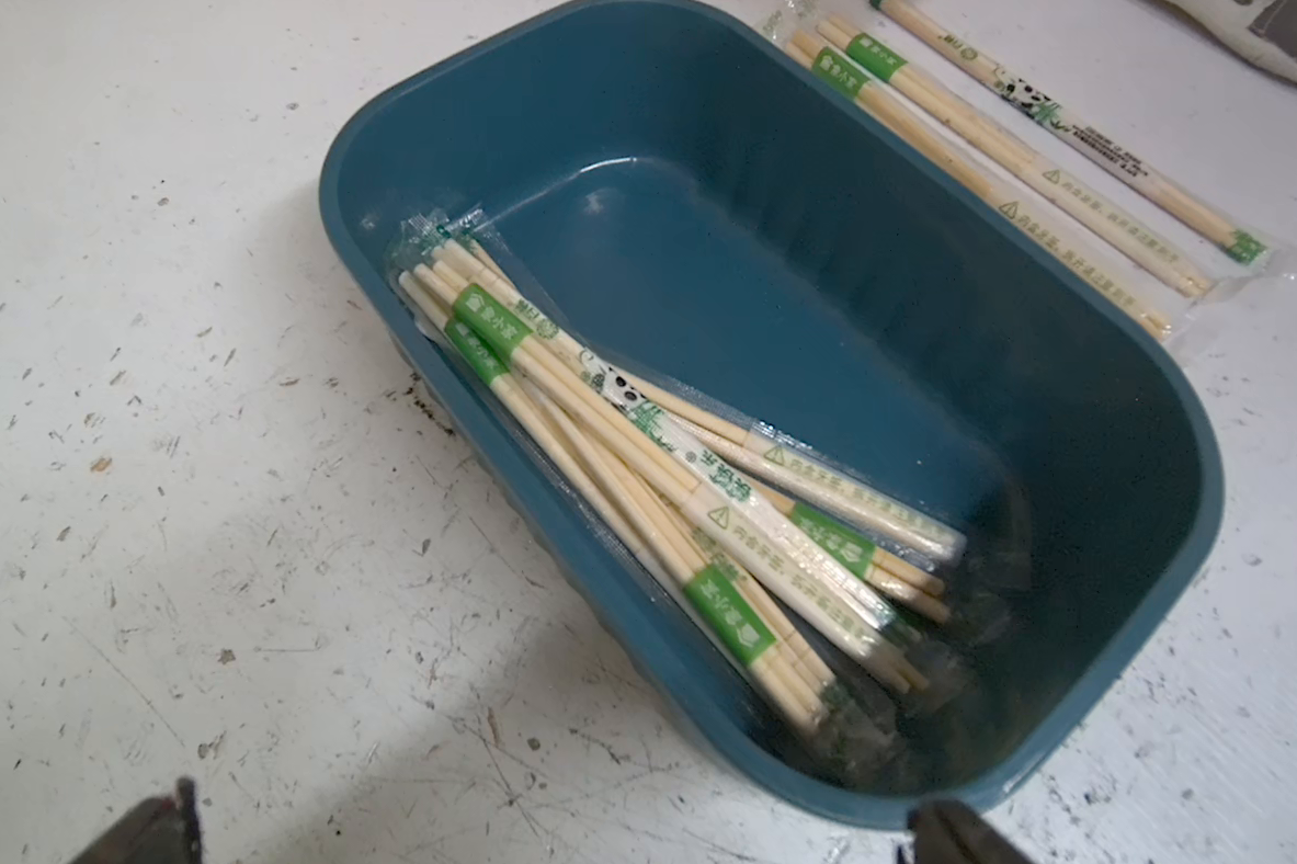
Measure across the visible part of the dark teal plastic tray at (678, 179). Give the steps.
True span ≈ 24.2 cm
Edge pixels: (383, 93), (1105, 688)
Apparent span = √((1105 − 383)² + (688 − 93)²) = 936 px
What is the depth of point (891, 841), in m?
0.20
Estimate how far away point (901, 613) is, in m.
0.22
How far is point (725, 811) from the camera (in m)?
0.20
